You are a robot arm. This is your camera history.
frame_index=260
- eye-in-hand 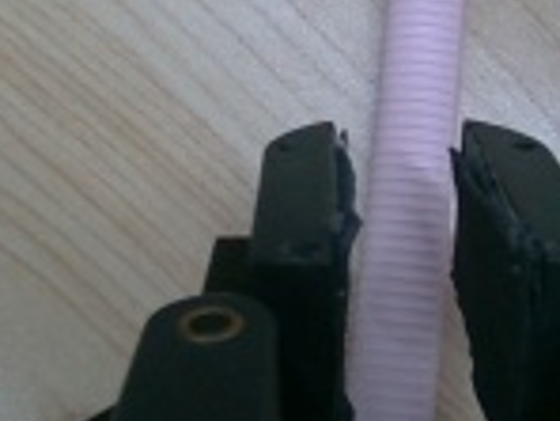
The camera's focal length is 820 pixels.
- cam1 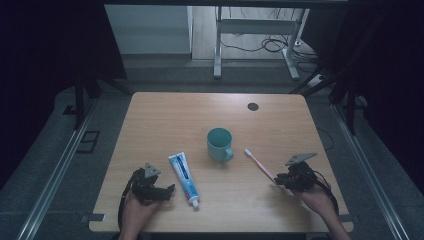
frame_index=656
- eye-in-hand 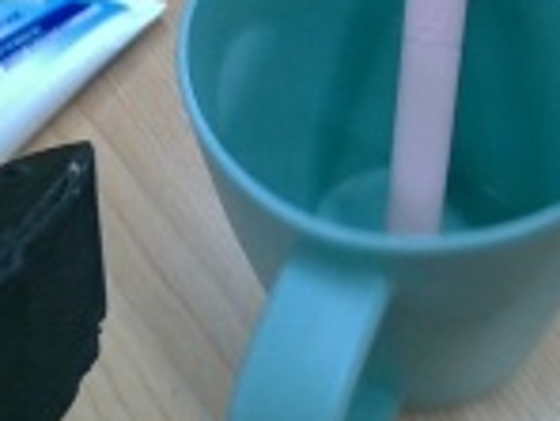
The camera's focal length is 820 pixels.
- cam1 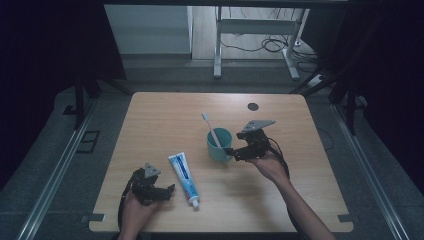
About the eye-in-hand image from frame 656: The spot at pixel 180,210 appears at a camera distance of 24.5 centimeters.
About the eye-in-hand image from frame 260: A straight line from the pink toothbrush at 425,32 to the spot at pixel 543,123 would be 2.4 centimeters long.
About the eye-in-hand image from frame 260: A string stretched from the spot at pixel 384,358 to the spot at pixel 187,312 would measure 4.0 centimeters.
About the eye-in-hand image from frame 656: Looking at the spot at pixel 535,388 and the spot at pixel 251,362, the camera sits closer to the spot at pixel 251,362.
